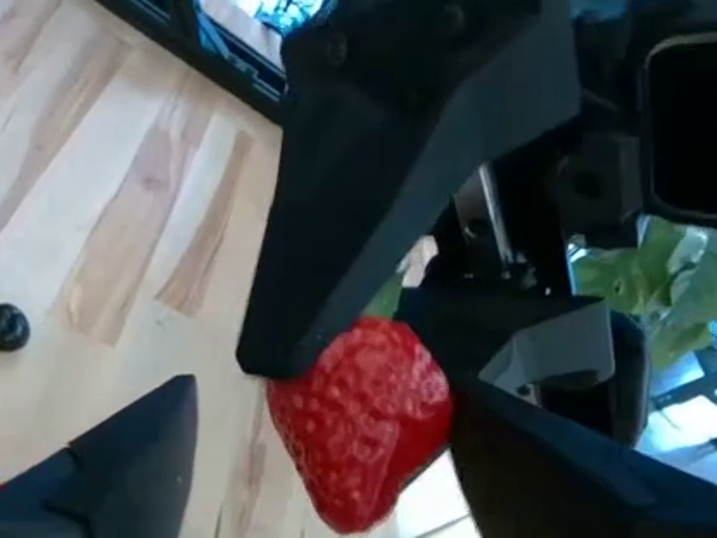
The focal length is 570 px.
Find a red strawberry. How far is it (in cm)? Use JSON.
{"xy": [361, 414], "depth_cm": 8.4}
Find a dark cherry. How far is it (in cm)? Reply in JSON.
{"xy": [0, 327], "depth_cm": 27.6}
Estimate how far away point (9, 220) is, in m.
0.334
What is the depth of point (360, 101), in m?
0.113
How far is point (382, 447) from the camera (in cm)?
8.4
